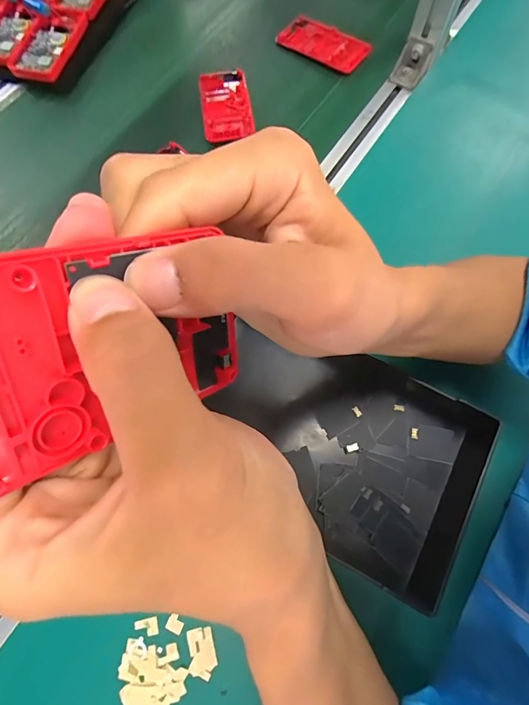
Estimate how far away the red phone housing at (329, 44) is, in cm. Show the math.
Edges: (285, 27), (362, 62)
Real size ≈ 11.5 cm
Apparent size = sqrt((362 - 285)^2 + (62 - 27)^2) = 85 px
Focal length ≈ 390 px
Depth = focal length * real size / apparent size = 390 * 11.5 / 85 = 52.8 cm
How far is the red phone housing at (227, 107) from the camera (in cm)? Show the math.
Edges: (220, 71), (231, 141)
Real size ≈ 9.2 cm
Apparent size = sqrt((231 - 220)^2 + (141 - 71)^2) = 71 px
Depth = focal length * real size / apparent size = 390 * 9.2 / 71 = 50.5 cm
